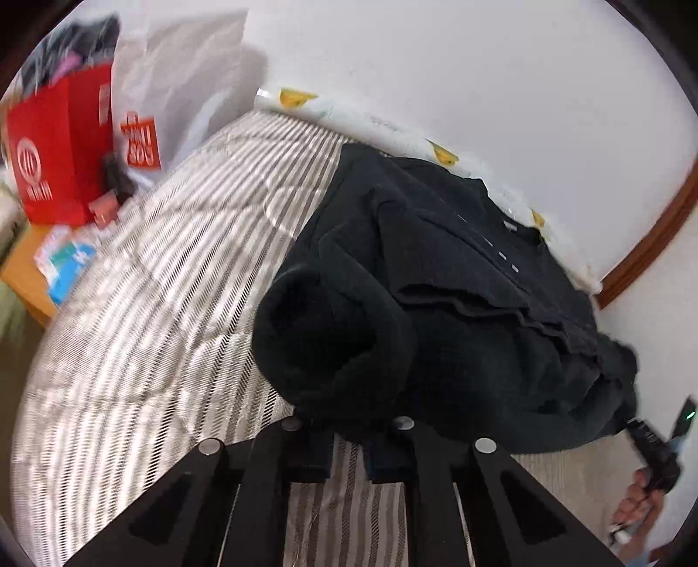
<question>Camera distance of the spot at pixel <381, 79>?</question>
<answer>0.299 m.</answer>
<question>Depth-wise, which is further back, the spot at pixel <219, 278> or the spot at pixel <131, 199>?</question>
<answer>The spot at pixel <131, 199>.</answer>
<question>How far from the camera would you say the spot at pixel <139, 203> is?</question>
<answer>0.152 m.</answer>
<question>Which of these is closer to the viewer: the spot at pixel <166, 259> or the spot at pixel <542, 155>?</question>
<answer>The spot at pixel <166, 259>.</answer>
<question>distance from camera to the spot at pixel <327, 90>?</question>
<answer>0.322 m.</answer>
<question>Length of the straight line joining the spot at pixel <327, 90> and the spot at pixel <166, 259>?</question>
<answer>0.362 m.</answer>
